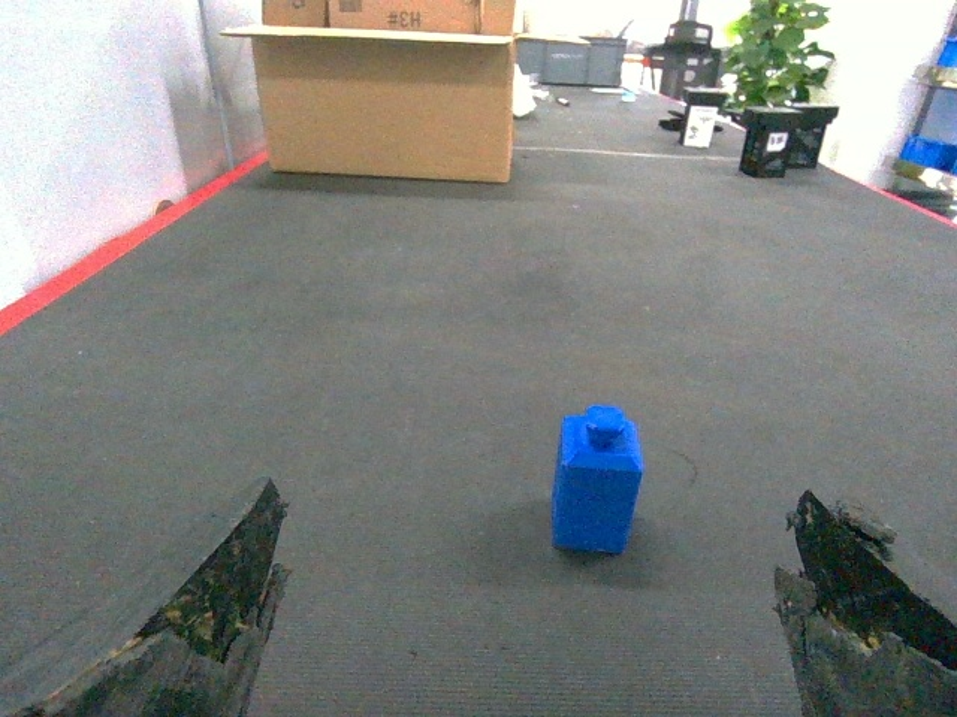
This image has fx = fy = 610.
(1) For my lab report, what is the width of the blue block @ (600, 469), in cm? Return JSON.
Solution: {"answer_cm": 4.8}
